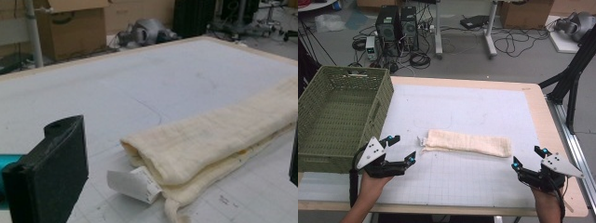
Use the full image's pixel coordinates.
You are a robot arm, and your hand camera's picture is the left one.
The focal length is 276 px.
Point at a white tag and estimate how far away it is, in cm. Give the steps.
Location: (132, 184)
Edges: (108, 170), (160, 191)
Span in pixels = sqrt((160 - 108)^2 + (191 - 170)^2) = 56 px
Real span: about 4.1 cm
Depth = focal length * real span / span in pixels = 276 * 4.1 / 56 = 20.2 cm
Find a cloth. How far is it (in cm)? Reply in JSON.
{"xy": [230, 134], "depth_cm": 25.8}
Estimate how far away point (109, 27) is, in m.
2.913
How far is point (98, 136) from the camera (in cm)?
28.3
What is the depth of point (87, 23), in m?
2.365
